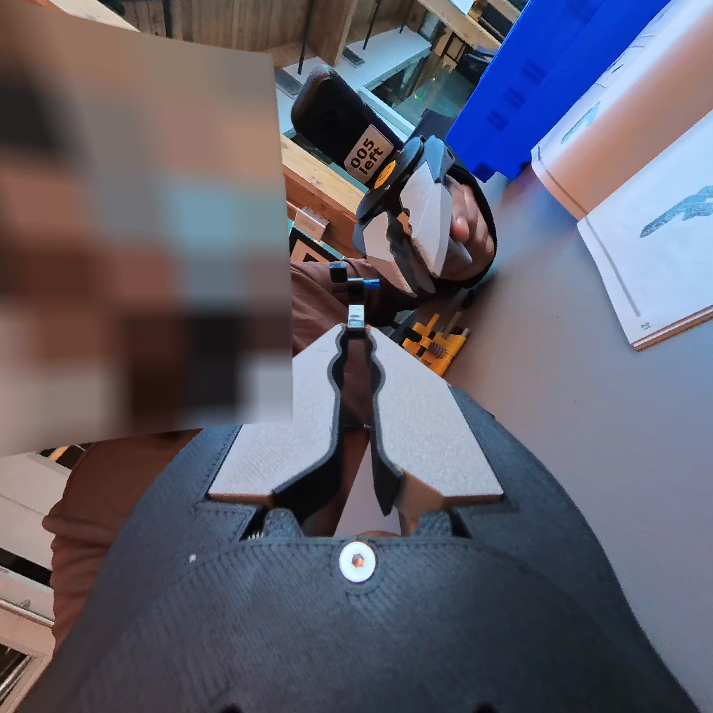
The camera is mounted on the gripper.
Tell me if the spot at pixel 319,22 is farther away than the spot at pixel 399,442. Yes.
Find the depth of the spot at pixel 480,339. (in centimeters) 23.0
Depth-wise, the spot at pixel 626,535 or the spot at pixel 348,422: which comes first? spot at pixel 626,535
